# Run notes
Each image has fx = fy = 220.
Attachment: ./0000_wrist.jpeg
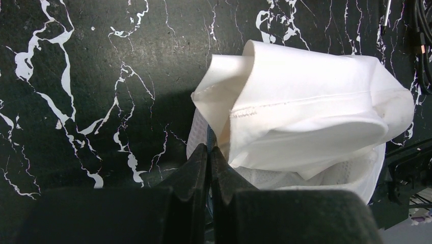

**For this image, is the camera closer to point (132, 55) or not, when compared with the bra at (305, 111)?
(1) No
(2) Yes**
(1)

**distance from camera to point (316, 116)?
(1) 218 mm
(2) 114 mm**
(2)

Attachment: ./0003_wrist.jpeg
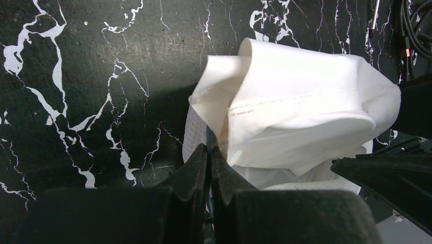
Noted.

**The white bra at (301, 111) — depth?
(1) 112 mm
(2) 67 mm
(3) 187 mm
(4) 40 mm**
(1)

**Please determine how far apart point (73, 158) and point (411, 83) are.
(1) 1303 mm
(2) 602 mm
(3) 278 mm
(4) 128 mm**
(3)

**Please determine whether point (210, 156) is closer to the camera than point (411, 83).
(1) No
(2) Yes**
(2)

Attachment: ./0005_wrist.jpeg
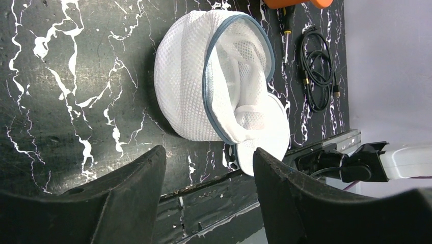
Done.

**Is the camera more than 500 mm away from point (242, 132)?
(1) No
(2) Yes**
(1)

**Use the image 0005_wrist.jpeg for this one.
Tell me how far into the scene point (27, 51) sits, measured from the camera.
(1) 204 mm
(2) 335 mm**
(1)

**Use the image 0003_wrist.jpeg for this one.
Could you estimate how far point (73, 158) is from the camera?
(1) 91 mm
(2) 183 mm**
(2)

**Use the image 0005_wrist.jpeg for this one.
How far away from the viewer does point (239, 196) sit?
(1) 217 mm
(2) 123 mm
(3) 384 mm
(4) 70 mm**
(3)

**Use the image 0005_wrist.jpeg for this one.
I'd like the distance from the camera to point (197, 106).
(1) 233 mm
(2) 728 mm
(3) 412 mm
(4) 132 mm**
(1)

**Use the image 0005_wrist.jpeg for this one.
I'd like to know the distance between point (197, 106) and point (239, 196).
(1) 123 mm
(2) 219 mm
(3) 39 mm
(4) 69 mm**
(2)

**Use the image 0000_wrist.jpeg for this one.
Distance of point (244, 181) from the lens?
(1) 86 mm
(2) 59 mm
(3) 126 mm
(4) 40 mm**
(1)

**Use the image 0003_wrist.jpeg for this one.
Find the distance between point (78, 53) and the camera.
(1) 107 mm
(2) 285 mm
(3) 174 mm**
(3)

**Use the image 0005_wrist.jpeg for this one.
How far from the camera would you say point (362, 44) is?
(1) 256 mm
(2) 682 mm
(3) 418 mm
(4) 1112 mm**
(2)

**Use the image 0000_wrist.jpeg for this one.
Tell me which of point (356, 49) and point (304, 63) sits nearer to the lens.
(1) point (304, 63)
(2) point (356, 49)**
(1)

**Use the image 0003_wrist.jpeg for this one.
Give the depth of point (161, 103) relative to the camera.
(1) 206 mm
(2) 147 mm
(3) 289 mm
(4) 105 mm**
(1)

